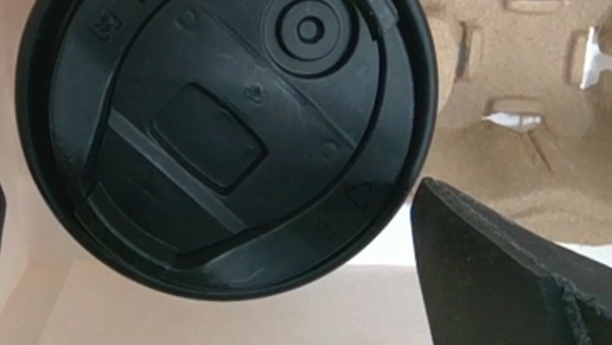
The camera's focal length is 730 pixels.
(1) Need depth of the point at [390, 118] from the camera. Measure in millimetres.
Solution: 145 millimeters
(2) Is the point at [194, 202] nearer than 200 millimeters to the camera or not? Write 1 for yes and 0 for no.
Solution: 1
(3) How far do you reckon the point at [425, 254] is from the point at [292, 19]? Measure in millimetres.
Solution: 52 millimeters
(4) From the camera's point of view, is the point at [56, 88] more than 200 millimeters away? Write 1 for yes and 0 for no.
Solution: 0
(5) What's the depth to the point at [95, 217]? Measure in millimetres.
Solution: 146 millimeters
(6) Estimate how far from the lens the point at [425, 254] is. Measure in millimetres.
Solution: 147 millimeters
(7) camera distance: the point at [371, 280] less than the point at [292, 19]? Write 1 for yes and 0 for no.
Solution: 0
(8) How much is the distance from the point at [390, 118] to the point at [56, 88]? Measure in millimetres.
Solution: 66 millimeters
